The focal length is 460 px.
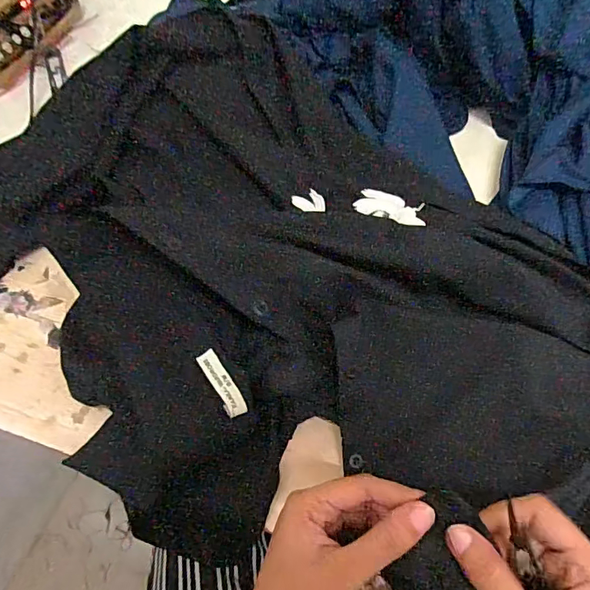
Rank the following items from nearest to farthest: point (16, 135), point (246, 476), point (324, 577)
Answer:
1. point (324, 577)
2. point (246, 476)
3. point (16, 135)

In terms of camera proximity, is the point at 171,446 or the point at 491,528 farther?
the point at 171,446

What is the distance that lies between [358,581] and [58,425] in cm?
29.7

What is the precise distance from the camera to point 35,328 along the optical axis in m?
0.452

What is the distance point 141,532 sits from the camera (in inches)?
13.97

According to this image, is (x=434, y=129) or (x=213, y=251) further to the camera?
(x=434, y=129)

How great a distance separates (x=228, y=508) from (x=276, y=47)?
0.498 meters

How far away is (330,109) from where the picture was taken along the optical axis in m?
0.540

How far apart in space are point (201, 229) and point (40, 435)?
22.8 centimetres

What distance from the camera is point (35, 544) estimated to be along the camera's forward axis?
0.958 m

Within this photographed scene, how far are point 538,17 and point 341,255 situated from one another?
32.5 centimetres

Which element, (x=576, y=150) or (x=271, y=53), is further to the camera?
(x=271, y=53)

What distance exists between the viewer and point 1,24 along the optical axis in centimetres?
61.9

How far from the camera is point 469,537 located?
23.1cm

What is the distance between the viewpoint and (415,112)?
0.525 m

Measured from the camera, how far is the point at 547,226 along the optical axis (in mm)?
436

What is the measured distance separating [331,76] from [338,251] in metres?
0.244

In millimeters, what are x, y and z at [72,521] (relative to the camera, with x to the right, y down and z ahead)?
(-497, 514, 1014)

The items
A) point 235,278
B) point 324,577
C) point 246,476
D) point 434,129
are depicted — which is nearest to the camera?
point 324,577

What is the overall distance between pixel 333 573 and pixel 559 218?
0.382 metres

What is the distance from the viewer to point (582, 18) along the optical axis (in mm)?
477

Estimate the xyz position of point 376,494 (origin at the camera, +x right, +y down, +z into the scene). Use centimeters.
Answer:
(4.8, 11.7, 25.4)

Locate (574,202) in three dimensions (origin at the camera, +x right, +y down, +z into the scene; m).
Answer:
(0.270, -0.087, 0.435)
